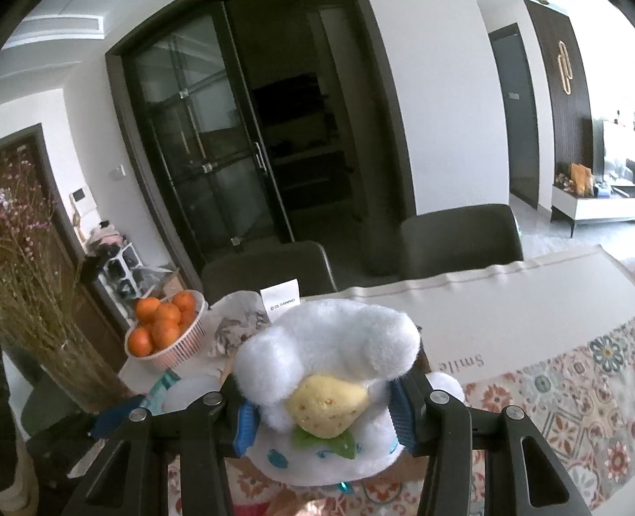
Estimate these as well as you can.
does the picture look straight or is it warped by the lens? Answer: it's warped, with the door frames and walls visibly curving and leaning.
I'd like the distance from the camera to the white plush toy at (329, 351). Report lengths in meters. Answer in a sentence. Answer: It's about 0.09 m away.
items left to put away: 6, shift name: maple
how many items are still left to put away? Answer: 6 items
What margin of depth does point (235, 66) have over point (429, 256)? Report lengths in meters. Tell me briefly. Answer: Just about 0.50 m.
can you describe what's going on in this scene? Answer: a black two-fingered gripper is at a dining table, with a fluffy white plush and a yellow strawberry-like piece between its jaws. the table has a patterned cloth, a basket of orange fruit and dried flowers nearby. behind it are dark chairs, a glass sliding door and a bright living area.
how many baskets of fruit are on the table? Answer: there's one basket of fruit on the table.
